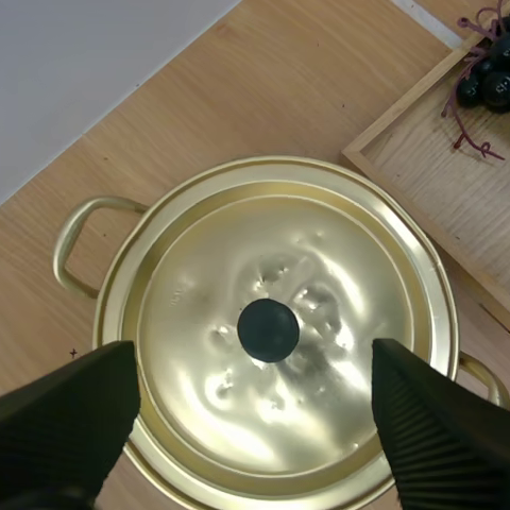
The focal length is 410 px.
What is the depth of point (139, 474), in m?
0.254
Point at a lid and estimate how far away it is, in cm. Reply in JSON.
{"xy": [255, 284], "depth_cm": 19.7}
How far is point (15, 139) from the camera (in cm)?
29.8
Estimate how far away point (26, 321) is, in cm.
27.4
